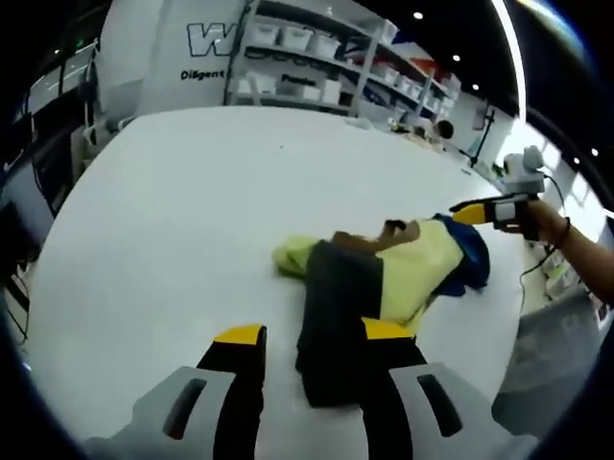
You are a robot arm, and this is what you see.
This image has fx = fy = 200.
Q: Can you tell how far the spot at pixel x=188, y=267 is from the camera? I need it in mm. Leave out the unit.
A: 164
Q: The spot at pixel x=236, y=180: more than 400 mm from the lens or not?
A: nope
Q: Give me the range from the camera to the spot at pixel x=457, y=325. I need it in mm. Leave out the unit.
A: 175
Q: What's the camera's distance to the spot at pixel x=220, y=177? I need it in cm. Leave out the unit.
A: 28.7
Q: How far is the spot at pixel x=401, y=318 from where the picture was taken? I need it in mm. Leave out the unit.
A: 117
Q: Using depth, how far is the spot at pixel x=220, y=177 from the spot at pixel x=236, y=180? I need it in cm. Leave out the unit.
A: 2.8
